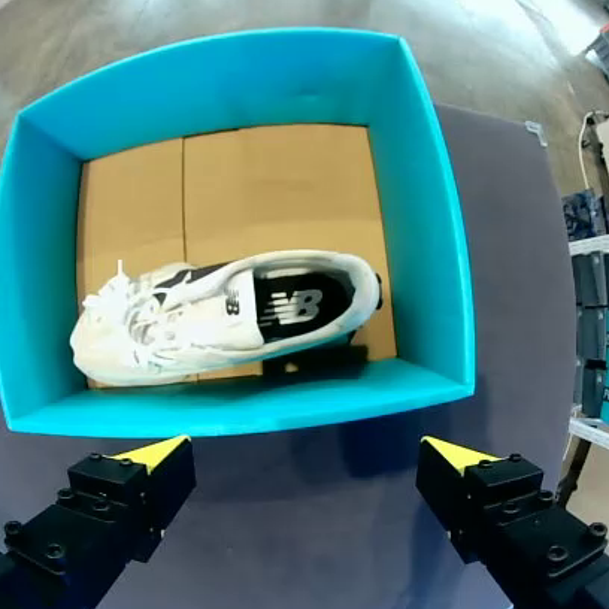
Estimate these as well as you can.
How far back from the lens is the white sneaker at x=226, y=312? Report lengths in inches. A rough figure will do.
8 inches
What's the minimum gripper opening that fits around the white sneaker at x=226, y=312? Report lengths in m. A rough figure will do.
0.07 meters
